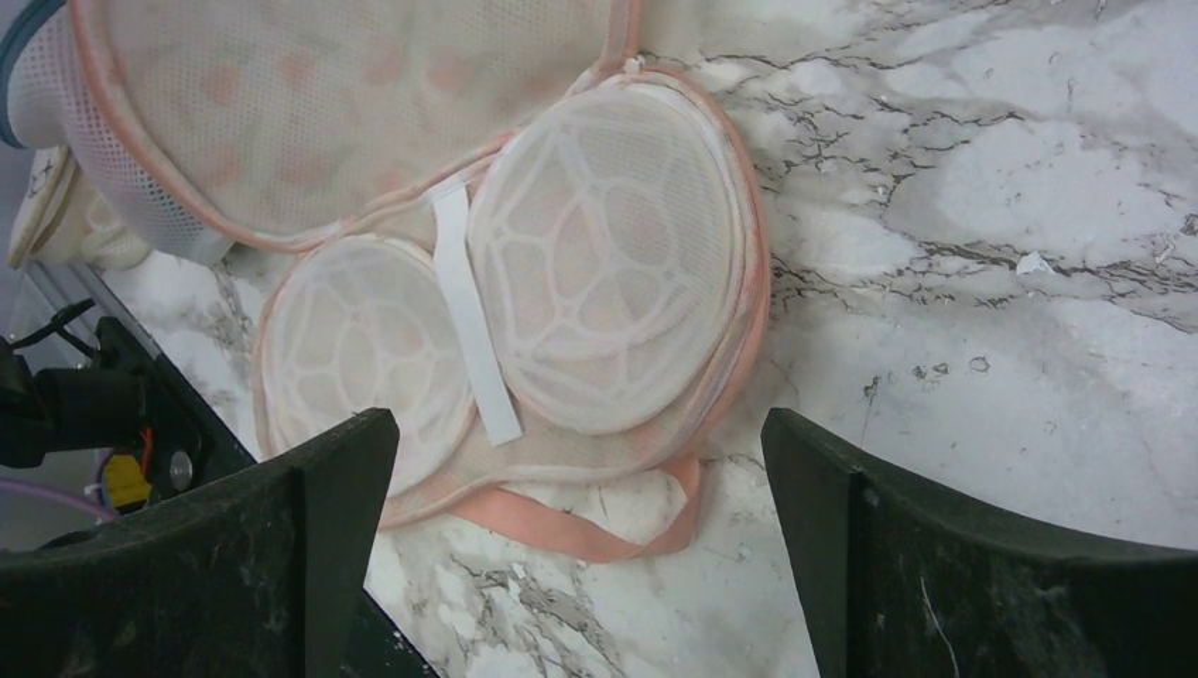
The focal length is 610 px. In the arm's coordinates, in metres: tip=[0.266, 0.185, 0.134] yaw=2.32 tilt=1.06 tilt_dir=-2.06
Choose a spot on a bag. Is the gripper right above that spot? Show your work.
Bag: pixel (496, 175)
Going straight down, the gripper lands at: (704, 411)
Gap right in the picture ≈ -0.108 m
Gap up in the picture ≈ 0.113 m
Picture right, in the arm's axes = (cos(yaw), sin(yaw)) = (cos(2.32), sin(2.32)) = (-0.681, 0.732)
Picture up, in the arm's axes = (-sin(yaw), cos(yaw)) = (-0.732, -0.681)
Move = gap right × picture right + gap up × picture up = -0.108 × (-0.681, 0.732) + 0.113 × (-0.732, -0.681) = (-0.009, -0.156) m
Goal = tip + move = (0.266, 0.185) + (-0.009, -0.156) = (0.257, 0.029) m
Distance to move = √((-0.009)² + (-0.156)²) = 0.156 m
Lined up (within 0.02 m)? 0.156 ≥ 0.02, so no
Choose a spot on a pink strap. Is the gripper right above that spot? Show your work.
Pink strap: pixel (538, 526)
Going straight down, the gripper lands at: (704, 411)
Gap right in the picture ≈ -0.098 m
Gap up in the picture ≈ -0.057 m
Picture right, in the arm's axes = (cos(yaw), sin(yaw)) = (cos(2.32), sin(2.32)) = (-0.681, 0.732)
Picture up, in the arm's axes = (-sin(yaw), cos(yaw)) = (-0.732, -0.681)
Move = gap right × picture right + gap up × picture up = -0.098 × (-0.681, 0.732) + (-0.057) × (-0.732, -0.681) = (0.108, -0.033) m
Goal = tip + move = (0.266, 0.185) + (0.108, -0.033) = (0.374, 0.152) m
Distance to move = √(0.108² + (-0.033)²) = 0.113 m
Lined up (within 0.02 m)? 0.113 ≥ 0.02, so no
